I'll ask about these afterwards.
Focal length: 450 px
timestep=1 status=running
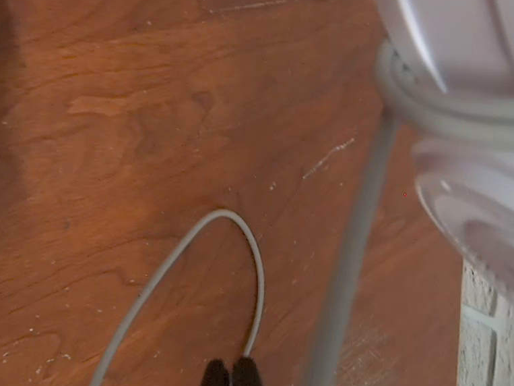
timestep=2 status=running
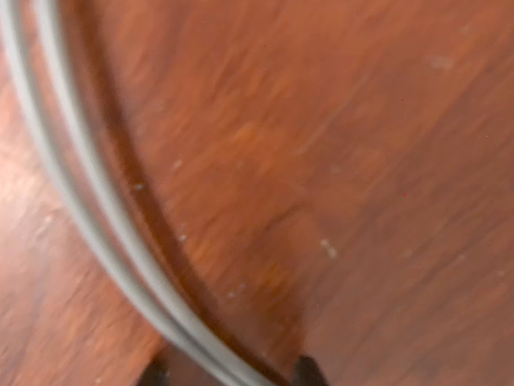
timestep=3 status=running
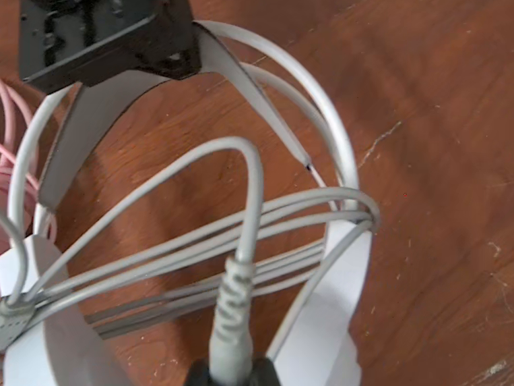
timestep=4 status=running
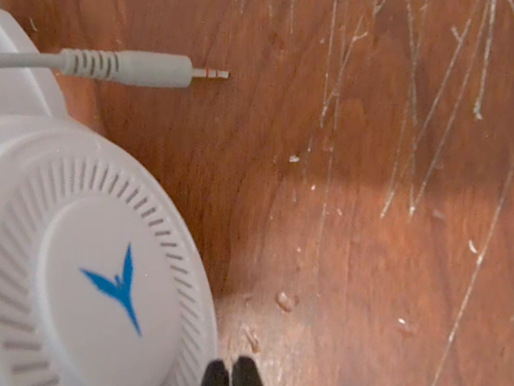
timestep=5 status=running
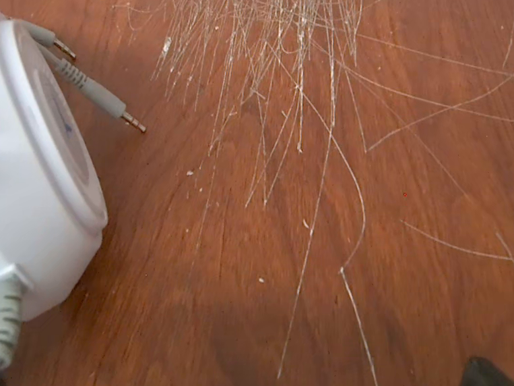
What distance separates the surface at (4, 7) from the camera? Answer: 26.3 cm
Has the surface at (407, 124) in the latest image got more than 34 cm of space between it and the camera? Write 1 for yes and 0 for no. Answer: 0
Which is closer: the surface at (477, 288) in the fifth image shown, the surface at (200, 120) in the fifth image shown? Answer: the surface at (477, 288) in the fifth image shown
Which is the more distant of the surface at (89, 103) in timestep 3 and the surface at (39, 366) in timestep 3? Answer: the surface at (89, 103) in timestep 3
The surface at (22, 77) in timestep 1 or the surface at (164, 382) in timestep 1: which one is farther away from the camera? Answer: the surface at (164, 382) in timestep 1
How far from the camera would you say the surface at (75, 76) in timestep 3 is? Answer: 17.6 cm
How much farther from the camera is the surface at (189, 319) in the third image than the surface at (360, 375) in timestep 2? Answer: 19.9 cm
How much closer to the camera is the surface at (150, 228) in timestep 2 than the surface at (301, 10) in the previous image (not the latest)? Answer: 4.2 cm
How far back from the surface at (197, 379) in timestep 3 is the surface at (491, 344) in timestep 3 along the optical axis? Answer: 21.2 cm
